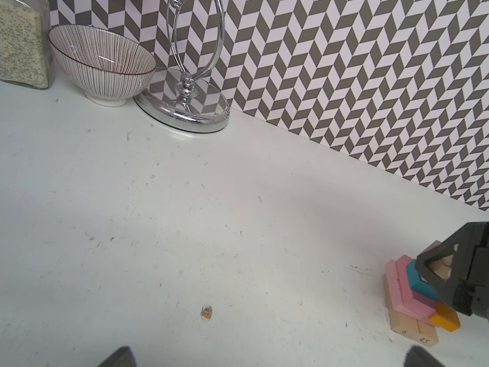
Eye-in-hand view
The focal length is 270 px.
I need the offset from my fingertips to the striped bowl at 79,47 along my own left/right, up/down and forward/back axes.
Left by 9.3 inches, up by 3.9 inches, forward by 13.5 inches
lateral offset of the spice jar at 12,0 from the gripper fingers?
Left by 9.7 inches
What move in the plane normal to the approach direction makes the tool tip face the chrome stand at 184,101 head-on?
Left by 4.4 inches, up by 1.4 inches
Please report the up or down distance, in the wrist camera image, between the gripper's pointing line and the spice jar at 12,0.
Up by 5.3 inches
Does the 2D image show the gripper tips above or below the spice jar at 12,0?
Below
